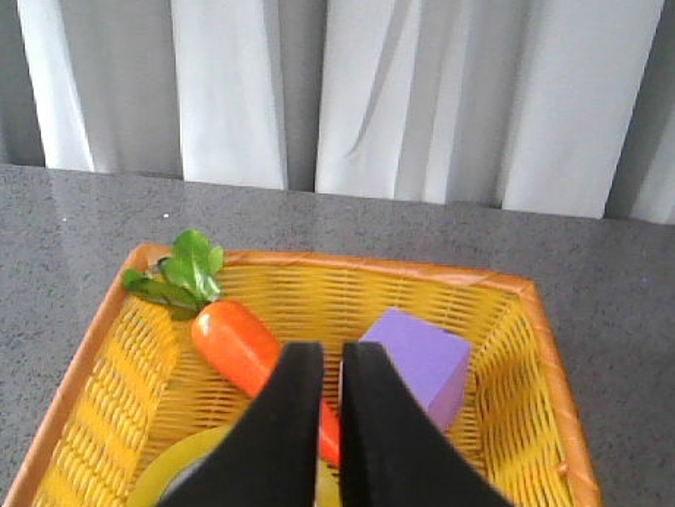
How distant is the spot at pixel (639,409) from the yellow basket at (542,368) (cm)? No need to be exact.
Approx. 11 centimetres.
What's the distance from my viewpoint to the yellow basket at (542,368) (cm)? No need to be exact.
Approx. 45 centimetres.
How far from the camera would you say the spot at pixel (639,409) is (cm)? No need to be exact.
Approx. 52 centimetres.
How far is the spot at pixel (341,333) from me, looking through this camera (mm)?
Approx. 521 millimetres.
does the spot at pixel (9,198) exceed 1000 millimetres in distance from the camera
No.
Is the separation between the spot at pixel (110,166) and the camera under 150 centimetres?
Yes.
